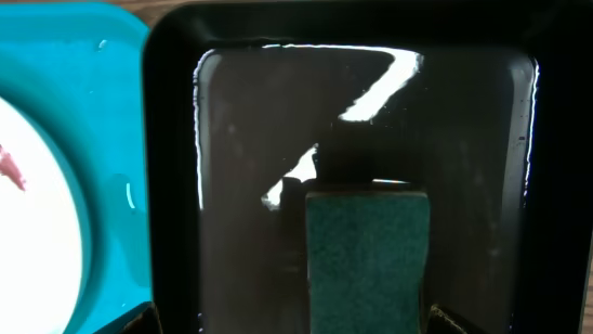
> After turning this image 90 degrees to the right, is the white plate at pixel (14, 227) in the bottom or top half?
top
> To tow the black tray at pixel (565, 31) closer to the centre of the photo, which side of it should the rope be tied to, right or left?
left
